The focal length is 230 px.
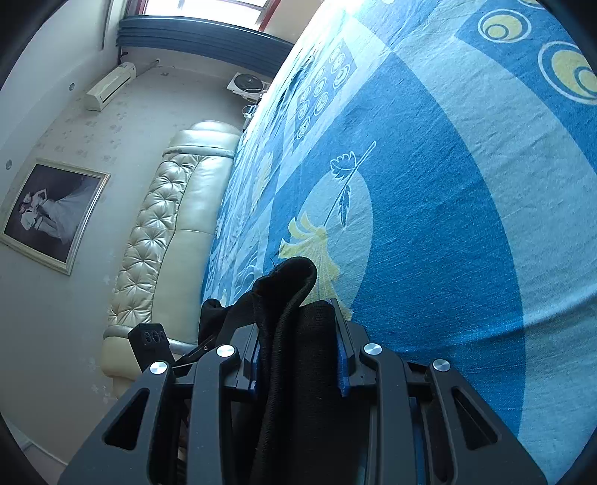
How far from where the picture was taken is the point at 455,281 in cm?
6.2

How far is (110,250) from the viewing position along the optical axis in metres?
1.147

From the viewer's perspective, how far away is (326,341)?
0.280ft

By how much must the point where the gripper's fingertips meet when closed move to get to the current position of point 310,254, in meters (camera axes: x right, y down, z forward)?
(0.005, -0.033, 0.032)

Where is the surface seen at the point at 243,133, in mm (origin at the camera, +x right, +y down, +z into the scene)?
(-457, -898, 1573)

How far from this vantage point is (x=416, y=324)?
7.2 centimetres

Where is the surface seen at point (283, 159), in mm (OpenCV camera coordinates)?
(-28, -129, 309)

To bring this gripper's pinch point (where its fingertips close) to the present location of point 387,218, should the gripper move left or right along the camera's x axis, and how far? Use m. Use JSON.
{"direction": "right", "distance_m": 0.038}

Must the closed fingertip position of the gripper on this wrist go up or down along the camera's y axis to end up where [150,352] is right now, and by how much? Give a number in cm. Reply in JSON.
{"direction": "down", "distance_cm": 10.9}

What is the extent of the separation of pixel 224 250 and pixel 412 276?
0.723 m

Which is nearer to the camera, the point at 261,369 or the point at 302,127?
the point at 261,369

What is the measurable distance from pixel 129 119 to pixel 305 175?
7.996 feet

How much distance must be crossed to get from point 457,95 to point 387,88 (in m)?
0.064

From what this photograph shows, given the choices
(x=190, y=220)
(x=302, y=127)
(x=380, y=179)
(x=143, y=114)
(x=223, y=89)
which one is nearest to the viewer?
(x=380, y=179)

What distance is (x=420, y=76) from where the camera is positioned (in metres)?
0.088

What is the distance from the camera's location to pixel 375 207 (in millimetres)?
110

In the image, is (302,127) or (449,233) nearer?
(449,233)

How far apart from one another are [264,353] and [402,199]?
0.287ft

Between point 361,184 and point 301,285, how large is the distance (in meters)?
0.066

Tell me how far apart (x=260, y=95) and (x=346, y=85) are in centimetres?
199.1

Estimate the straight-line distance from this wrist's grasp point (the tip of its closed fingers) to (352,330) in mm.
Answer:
47

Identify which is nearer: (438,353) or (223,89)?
(438,353)

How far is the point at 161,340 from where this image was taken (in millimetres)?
291

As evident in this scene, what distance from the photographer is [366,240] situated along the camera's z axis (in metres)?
0.110

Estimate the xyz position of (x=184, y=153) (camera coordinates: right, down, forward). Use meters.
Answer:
(-0.836, -0.683, 1.363)

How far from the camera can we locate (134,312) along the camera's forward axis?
35.87 inches

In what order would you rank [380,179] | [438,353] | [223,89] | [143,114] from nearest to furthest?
[438,353] → [380,179] → [143,114] → [223,89]
